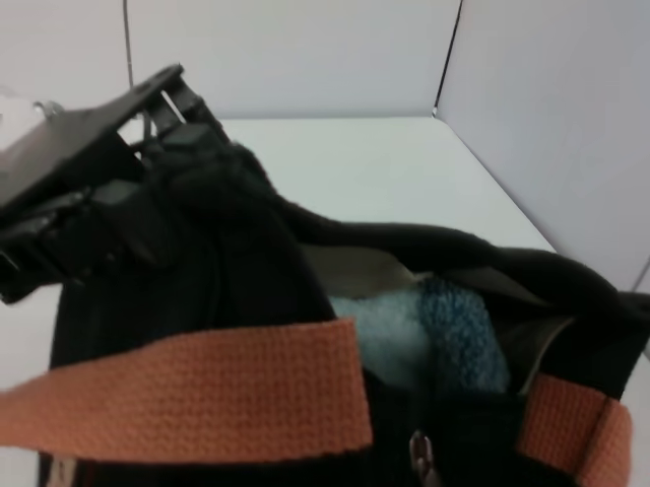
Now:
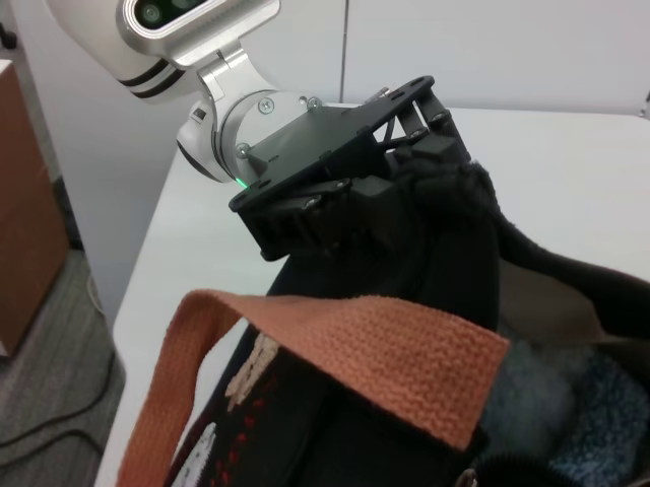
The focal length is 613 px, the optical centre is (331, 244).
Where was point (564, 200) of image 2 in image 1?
[376, 203]
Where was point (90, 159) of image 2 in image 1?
out of view
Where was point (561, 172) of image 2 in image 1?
[370, 177]
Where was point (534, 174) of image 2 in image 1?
[345, 180]
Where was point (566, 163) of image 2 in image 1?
[373, 168]
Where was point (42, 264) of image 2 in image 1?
out of view
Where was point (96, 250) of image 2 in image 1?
out of view
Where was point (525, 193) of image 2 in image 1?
[339, 200]
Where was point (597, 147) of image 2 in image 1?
[400, 150]
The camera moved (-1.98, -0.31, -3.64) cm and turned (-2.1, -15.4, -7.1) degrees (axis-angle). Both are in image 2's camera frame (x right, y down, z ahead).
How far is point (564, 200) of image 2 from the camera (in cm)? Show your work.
Same point in image 1: (376, 203)
Lens distortion: small
Without the rotation = (376, 203) rotated by (2.1, 15.4, 7.1) degrees = (556, 194)
Disparity in x = 556 - 564 = -8 px, too small to triangulate
Estimated depth ≈ 65.5 cm
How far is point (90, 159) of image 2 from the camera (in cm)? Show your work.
Same point in image 1: out of view, so can't triangulate
Estimated depth ≈ 86.5 cm
